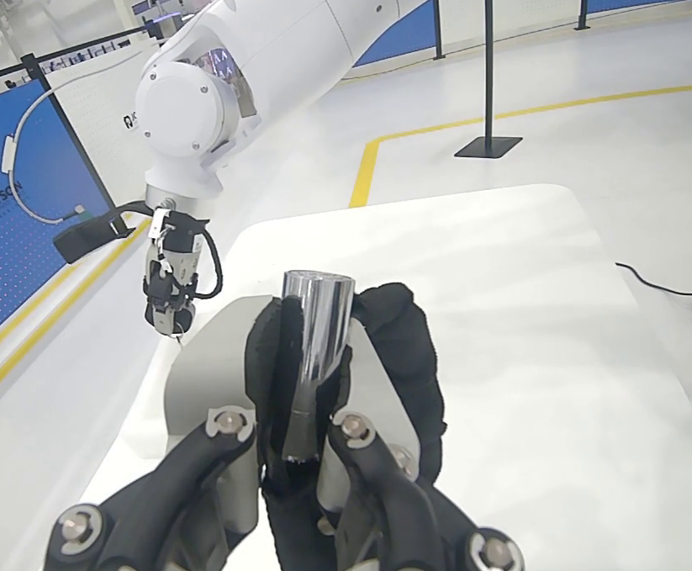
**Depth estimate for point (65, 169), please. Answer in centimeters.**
230.8 cm

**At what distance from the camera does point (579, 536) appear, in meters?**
0.309 m

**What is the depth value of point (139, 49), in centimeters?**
310.8 cm

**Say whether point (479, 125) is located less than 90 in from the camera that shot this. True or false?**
false

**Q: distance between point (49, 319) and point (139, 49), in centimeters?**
235.3 cm

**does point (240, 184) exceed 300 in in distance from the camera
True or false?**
false

